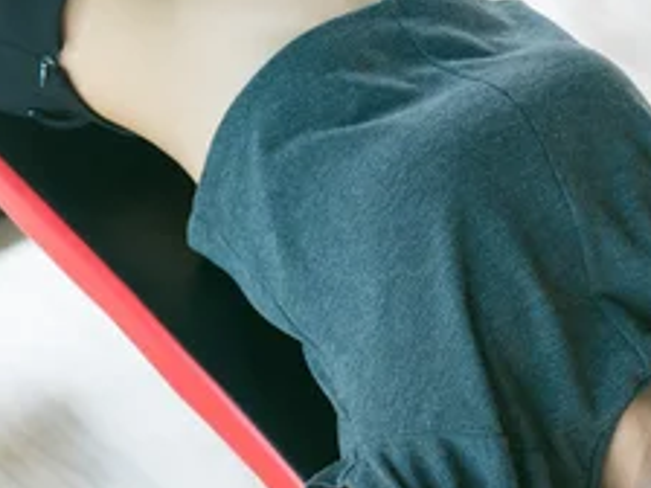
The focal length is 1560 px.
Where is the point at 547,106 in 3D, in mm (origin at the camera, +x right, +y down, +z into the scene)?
(161, -100, 1128)

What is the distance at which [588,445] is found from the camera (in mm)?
1068

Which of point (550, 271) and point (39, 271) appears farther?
point (39, 271)

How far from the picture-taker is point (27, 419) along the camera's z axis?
5.78ft

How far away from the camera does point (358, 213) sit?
1100 millimetres

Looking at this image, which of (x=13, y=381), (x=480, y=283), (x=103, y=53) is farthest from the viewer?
(x=13, y=381)

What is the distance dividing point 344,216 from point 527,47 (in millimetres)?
217

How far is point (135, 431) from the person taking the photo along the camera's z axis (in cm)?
175

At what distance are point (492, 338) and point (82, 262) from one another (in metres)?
0.41

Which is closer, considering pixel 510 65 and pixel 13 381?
pixel 510 65

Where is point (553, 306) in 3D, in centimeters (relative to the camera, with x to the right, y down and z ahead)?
(16, 4, 108)

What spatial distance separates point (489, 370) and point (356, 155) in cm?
19

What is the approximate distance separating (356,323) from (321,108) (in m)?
0.18

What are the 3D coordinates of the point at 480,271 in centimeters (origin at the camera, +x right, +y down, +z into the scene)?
(11, 2, 107)

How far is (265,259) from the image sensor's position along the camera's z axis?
1175 millimetres

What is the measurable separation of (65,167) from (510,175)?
0.47 m

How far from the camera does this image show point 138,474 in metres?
1.70

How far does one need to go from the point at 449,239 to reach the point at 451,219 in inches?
0.6

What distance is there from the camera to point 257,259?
3.90 ft

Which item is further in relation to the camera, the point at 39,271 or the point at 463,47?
the point at 39,271

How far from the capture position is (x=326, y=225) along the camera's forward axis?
1118mm

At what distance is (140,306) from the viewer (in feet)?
4.21

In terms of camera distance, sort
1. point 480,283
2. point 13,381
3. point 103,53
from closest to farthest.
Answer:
point 480,283 < point 103,53 < point 13,381
